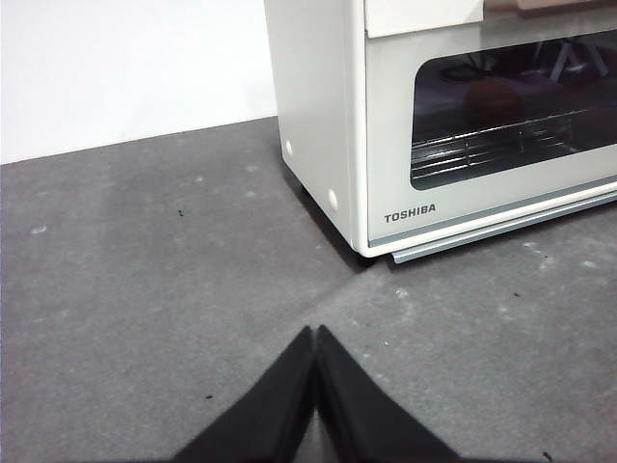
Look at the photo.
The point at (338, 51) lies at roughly 26.8 cm from the camera.
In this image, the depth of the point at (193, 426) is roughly 24.7 cm.
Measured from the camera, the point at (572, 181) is 36.7 cm away.
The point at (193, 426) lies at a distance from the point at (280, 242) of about 19.0 cm.
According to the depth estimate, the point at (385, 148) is 29.2 cm from the camera.
